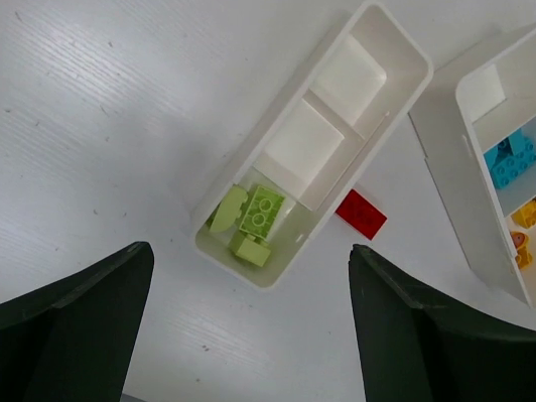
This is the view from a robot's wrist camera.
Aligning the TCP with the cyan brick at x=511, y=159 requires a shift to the right.
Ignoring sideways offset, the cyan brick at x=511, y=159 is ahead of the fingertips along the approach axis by twenty-six centimetres.
